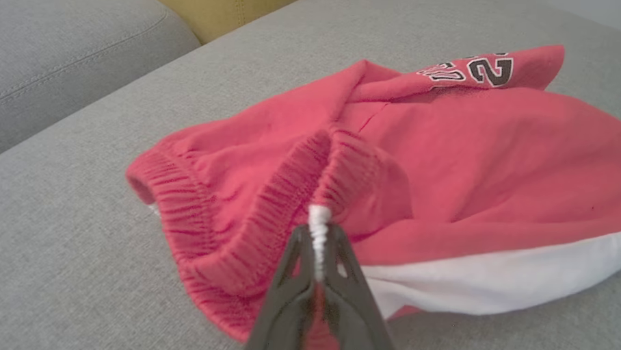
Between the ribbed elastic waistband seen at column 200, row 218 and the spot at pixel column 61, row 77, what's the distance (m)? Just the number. 0.37
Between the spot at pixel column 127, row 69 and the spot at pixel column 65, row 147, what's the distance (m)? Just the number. 0.23
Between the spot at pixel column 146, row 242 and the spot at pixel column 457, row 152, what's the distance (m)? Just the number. 0.17
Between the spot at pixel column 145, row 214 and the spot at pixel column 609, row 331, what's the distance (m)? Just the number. 0.24
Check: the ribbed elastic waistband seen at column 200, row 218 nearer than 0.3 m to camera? Yes
